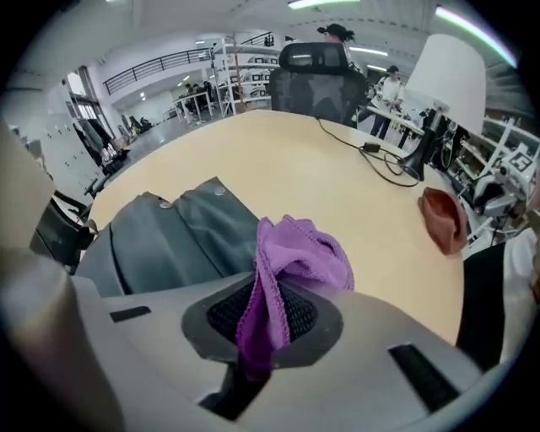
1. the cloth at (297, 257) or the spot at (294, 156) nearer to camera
the cloth at (297, 257)
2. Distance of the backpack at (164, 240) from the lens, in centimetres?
11.2 centimetres
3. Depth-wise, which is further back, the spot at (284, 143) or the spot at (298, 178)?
the spot at (284, 143)
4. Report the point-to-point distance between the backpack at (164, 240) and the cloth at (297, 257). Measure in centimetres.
13.4 centimetres
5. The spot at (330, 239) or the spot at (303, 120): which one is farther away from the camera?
the spot at (303, 120)
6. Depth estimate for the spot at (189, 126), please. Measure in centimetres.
269.5 centimetres
